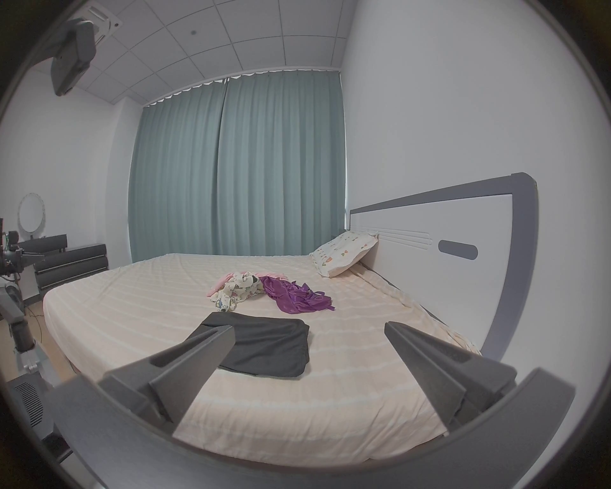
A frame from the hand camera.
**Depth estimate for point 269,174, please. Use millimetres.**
1833 mm

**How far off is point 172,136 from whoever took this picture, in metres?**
1.701 m

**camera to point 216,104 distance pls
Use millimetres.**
1662 mm

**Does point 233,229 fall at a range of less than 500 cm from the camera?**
yes

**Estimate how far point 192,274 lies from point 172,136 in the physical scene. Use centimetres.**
225.8 cm

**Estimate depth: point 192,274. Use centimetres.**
96.3 cm

